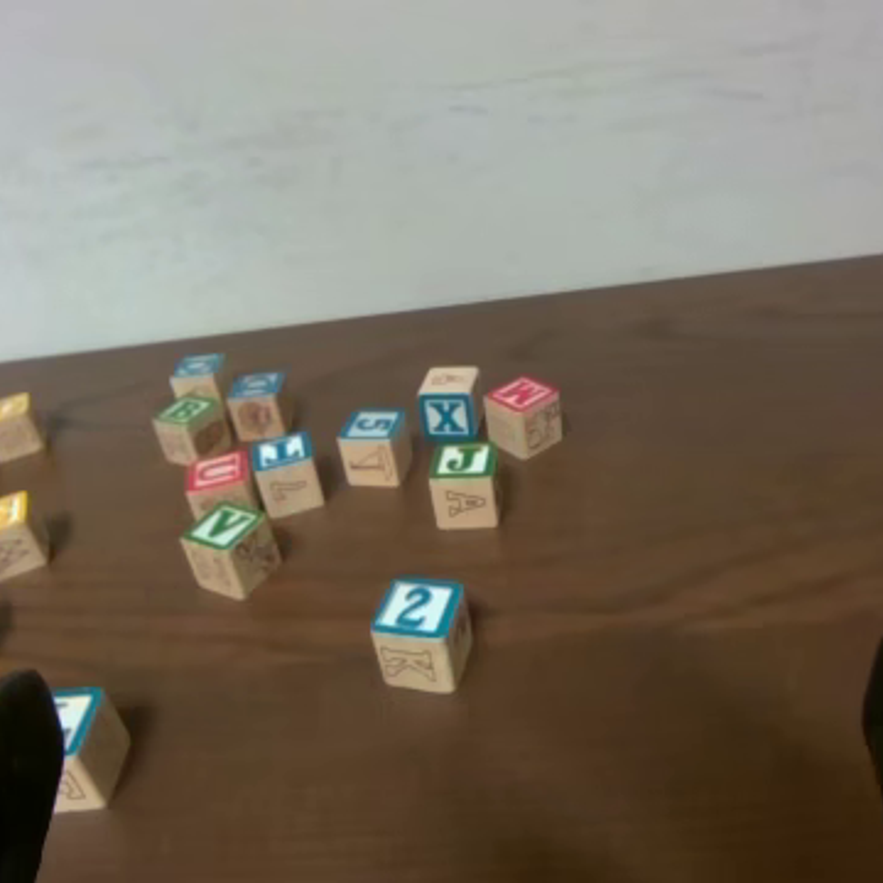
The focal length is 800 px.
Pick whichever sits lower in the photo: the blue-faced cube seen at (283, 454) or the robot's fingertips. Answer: the robot's fingertips
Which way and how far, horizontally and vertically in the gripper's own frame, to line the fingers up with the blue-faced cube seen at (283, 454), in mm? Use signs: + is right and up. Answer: [-83, -107]
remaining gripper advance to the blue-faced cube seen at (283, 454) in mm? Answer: 297
